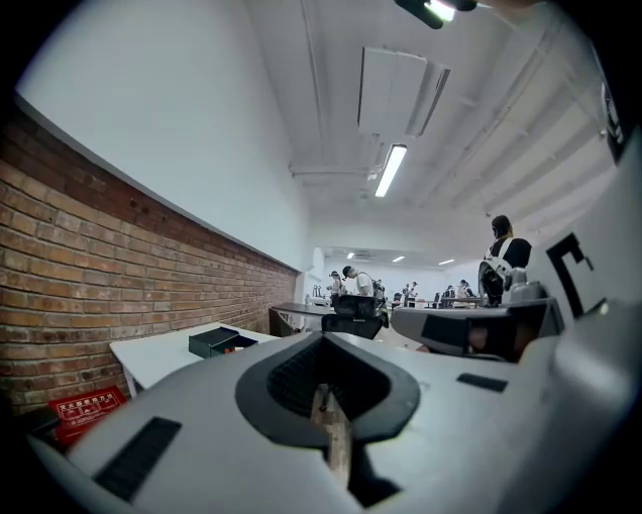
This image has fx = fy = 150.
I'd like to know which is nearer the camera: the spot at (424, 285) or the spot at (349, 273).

The spot at (349, 273)

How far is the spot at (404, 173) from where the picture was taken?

2.66 m

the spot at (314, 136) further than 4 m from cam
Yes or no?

No

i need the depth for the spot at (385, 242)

3.62 m

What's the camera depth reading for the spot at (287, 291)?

2.91 m

